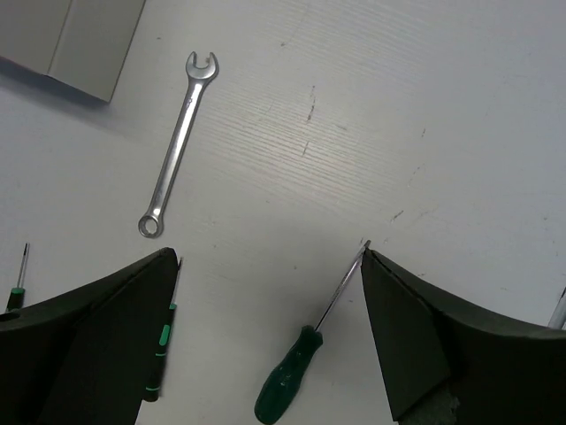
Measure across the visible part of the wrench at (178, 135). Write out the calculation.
Physical size ≈ 17.5 cm
Endpoints: (145, 236), (201, 68)
Size in the image = √((201 − 145)² + (236 − 68)²) = 177 px
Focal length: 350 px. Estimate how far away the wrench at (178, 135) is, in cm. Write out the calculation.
Distance = focal length × physical size / size in the image = 350 × 17.5 / 177 = 34.6 cm
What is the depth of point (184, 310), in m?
0.349
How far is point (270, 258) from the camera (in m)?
0.338
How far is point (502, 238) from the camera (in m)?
0.315
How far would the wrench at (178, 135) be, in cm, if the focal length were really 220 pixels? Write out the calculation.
Distance = focal length × physical size / size in the image = 220 × 17.5 / 177 = 21.8 cm
